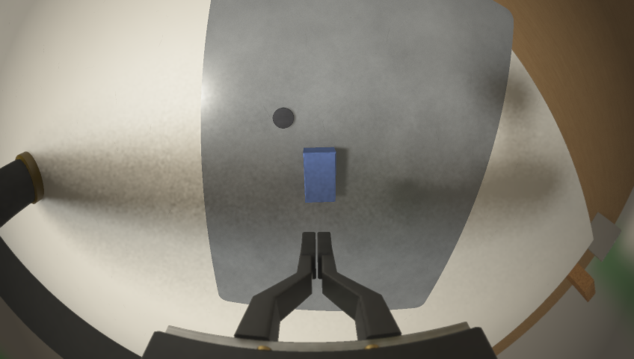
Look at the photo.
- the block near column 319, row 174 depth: 20.9 cm
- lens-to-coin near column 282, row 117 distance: 20.4 cm
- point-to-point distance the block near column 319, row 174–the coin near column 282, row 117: 5.8 cm
